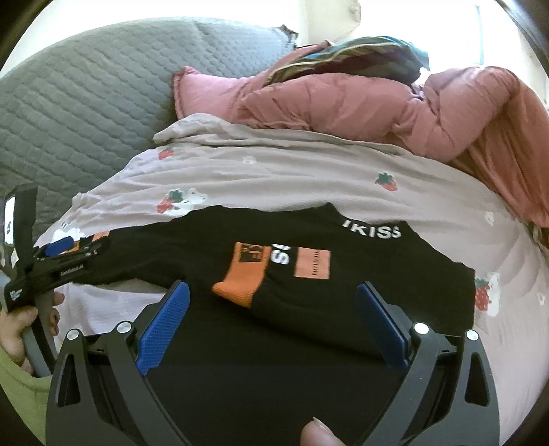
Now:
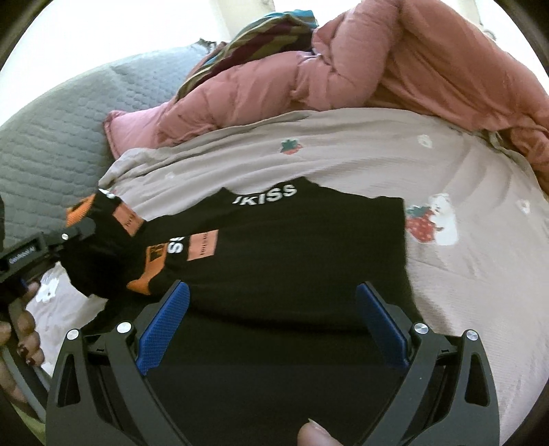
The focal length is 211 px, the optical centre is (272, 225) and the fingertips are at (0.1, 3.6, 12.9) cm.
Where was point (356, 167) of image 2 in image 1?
[443, 226]
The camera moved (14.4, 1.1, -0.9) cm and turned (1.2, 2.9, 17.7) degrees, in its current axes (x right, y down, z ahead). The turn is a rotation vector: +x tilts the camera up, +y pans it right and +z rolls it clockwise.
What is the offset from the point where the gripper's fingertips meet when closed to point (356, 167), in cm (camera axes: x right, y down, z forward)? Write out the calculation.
Same point in image 1: (443, 226)
Lens distortion: too large to triangulate
Depth ~ 31.1 cm
Right of the camera ~ 13.5 cm
Down from the camera ~ -9.4 cm
From the fingertips = (right, down, depth) - fingertips = (13.5, -9.4, 31.1) - (0.1, 3.6, 12.9) = (13.4, -13.0, 18.2) cm
Between the fingers? no
